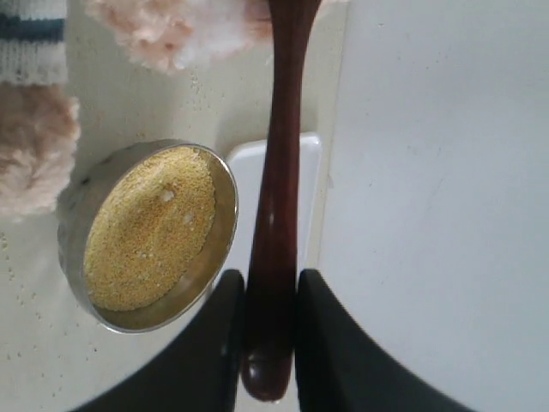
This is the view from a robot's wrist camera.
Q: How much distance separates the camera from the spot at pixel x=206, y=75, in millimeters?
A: Depth: 372 millimeters.
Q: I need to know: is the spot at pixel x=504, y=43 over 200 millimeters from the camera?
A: yes
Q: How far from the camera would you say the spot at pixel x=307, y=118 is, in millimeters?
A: 539 millimeters, roughly.
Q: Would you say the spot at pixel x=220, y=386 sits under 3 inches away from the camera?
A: yes
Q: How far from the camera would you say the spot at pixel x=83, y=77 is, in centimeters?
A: It's about 28.2 centimeters away.
